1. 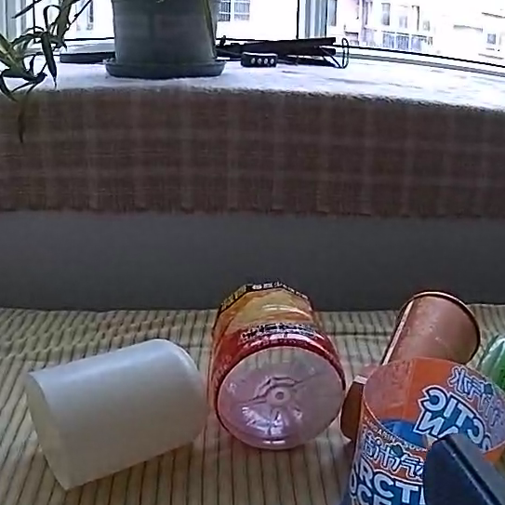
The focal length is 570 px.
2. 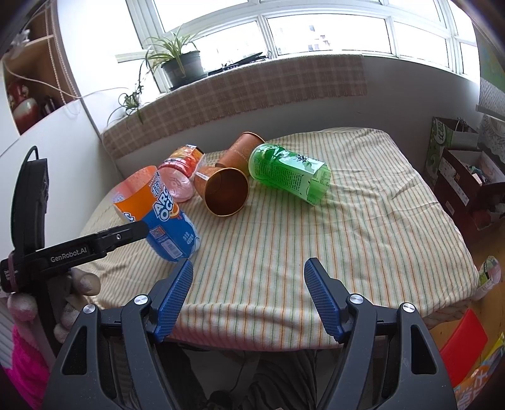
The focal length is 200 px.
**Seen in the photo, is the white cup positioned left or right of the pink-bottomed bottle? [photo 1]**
left

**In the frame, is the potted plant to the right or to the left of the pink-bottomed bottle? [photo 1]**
left

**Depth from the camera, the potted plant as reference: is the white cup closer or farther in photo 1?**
closer

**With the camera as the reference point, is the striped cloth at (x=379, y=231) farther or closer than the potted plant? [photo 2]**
closer

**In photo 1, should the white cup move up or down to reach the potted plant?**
up

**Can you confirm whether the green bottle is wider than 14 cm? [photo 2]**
no

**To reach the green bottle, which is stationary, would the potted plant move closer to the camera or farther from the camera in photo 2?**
closer

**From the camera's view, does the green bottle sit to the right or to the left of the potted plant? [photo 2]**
right

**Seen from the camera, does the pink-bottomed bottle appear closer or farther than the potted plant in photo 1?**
closer

